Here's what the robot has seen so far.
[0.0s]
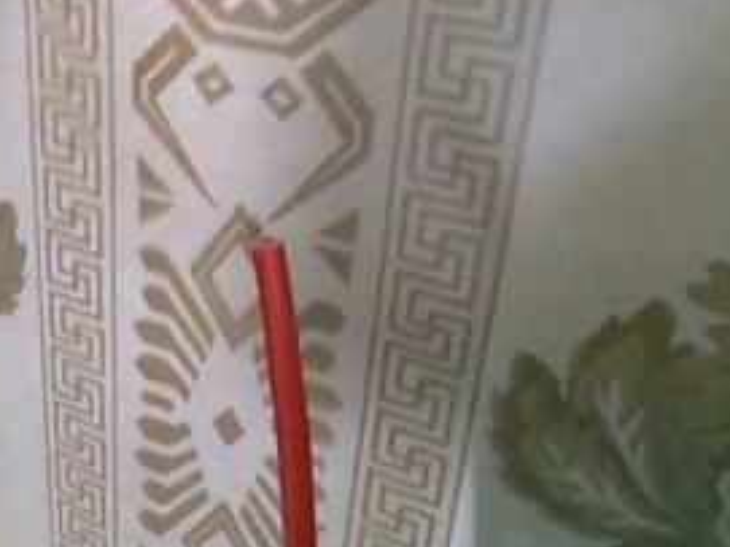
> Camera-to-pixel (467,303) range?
about 12.4 cm
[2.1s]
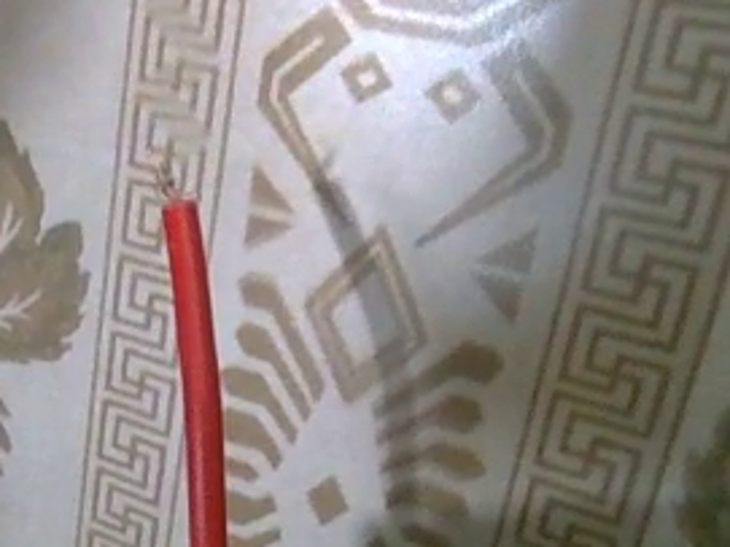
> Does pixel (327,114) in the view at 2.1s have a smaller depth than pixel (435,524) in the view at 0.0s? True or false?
true
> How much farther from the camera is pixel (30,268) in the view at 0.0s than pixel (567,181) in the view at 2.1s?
4.4 cm
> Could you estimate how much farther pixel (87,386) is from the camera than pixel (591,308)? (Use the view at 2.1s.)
about 2.3 cm
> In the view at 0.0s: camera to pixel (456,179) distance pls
about 11.9 cm
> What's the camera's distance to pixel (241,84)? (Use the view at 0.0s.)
about 12.6 cm
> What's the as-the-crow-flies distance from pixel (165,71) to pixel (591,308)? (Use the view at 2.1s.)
about 5.3 cm
